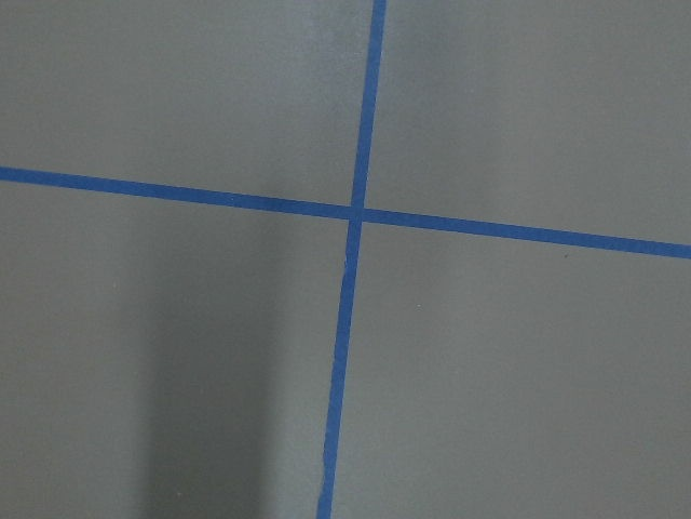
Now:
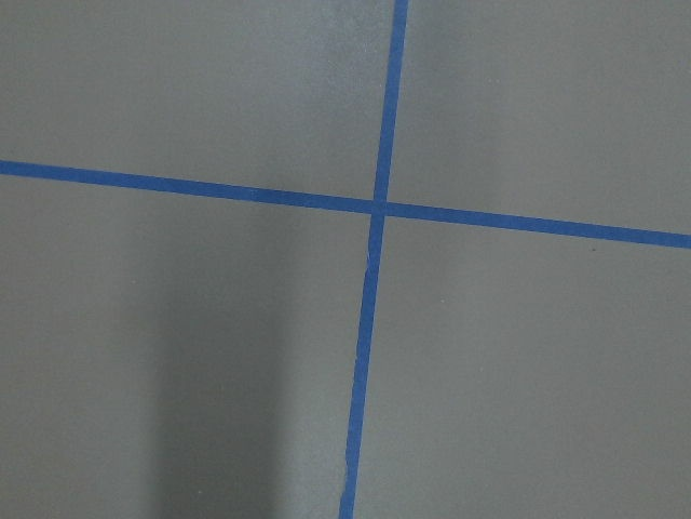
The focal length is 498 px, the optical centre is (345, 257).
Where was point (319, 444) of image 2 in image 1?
[297, 446]
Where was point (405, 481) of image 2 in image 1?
[382, 483]
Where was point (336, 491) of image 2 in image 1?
[314, 492]
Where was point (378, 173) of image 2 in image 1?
[356, 180]
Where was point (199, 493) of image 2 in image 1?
[179, 494]
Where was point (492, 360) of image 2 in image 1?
[468, 363]
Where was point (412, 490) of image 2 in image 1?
[389, 491]
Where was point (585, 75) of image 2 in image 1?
[559, 84]
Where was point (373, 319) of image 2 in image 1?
[350, 323]
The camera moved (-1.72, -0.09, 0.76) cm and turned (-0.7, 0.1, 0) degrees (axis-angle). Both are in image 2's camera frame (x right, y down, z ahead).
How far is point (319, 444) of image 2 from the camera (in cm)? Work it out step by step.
In image 1: (297, 446)
Lens distortion: small
With the camera's turn undone = (297, 446) rotated by (0.7, -0.1, 0) degrees = (296, 439)
Parallax in x = 296 - 319 = -23 px
Pixels from centre = 296 - 345 = -49 px
Depth = (focal length * move right - pixels from centre * move ahead) / parallax = (498 * (-1.72) - (-49) * 0.76) / (-23) = (-856.56 - (-37.24)) / (-23) = -819.32 / (-23) = 35.6 cm
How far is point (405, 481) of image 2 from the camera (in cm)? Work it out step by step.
In image 1: (382, 483)
Lens distortion: small
With the camera's turn undone = (382, 483) rotated by (0.7, -0.1, 0) degrees = (381, 476)
Parallax in x = 381 - 405 = -24 px
Pixels from centre = 381 - 345 = 36 px
Depth = (focal length * move right - pixels from centre * move ahead) / parallax = (498 * (-1.72) - 36 * 0.76) / (-24) = (-856.56 - 27.36) / (-24) = -883.92 / (-24) = 36.8 cm
